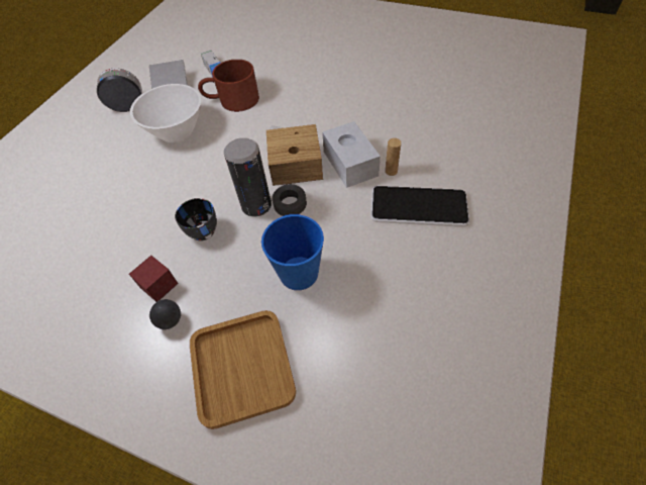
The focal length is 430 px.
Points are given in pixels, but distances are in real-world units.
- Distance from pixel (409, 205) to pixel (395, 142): 107mm
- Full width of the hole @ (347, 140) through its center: 32mm
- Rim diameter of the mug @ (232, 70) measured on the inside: 77mm
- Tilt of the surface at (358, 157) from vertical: 89 deg
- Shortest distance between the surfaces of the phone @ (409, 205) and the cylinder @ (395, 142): 31mm
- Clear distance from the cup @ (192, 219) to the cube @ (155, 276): 60mm
